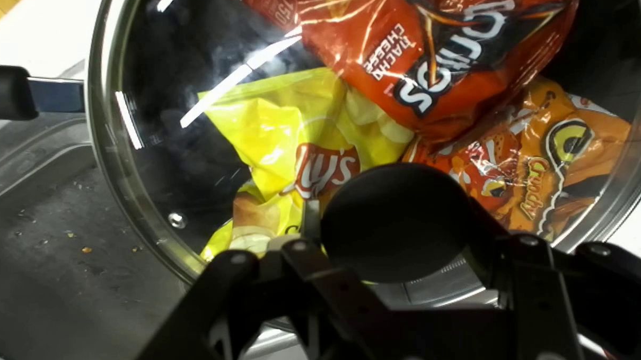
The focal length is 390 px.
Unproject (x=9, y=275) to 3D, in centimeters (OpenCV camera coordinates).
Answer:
(-37.5, 11.5, 46.6)

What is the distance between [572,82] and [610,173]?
0.052m

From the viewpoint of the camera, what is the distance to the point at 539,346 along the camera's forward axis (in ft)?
0.245

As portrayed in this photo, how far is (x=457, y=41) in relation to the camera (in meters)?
0.176

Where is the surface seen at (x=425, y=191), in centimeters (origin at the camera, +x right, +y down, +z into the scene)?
(3.9, 0.4, 14.4)

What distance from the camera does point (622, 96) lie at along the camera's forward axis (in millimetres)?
191

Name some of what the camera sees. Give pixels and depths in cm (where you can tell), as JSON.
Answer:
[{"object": "orange Crunchy bag", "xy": [553, 167], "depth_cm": 20.0}, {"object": "glass lid", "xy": [96, 92]}]

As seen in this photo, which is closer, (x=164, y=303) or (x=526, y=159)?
(x=526, y=159)

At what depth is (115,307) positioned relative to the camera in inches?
21.46

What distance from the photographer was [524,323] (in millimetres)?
81

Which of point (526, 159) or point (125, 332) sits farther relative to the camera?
point (125, 332)

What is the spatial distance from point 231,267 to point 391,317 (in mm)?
49

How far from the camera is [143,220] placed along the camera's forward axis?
0.215 meters

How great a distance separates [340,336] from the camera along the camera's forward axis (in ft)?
0.282

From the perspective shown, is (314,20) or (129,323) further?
(129,323)

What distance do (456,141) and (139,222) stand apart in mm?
177

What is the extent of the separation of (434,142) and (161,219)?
0.157m

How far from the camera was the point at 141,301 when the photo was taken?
0.542 m
